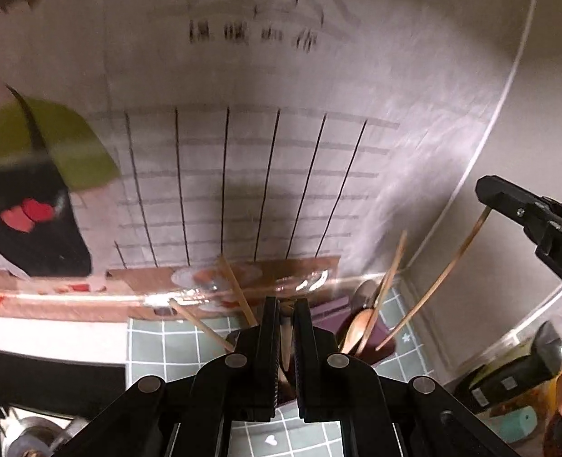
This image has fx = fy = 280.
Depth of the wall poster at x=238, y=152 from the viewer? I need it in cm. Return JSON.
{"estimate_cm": 22.9}
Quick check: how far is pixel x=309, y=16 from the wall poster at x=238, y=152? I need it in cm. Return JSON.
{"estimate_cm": 12.6}
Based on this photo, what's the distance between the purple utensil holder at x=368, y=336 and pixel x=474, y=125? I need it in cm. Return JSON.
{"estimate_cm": 28.6}
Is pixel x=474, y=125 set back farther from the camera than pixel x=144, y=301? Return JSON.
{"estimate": false}
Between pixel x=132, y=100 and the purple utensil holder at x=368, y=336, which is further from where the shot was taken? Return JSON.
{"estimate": "purple utensil holder at x=368, y=336"}
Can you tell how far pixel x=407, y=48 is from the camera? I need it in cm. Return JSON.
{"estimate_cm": 18.3}
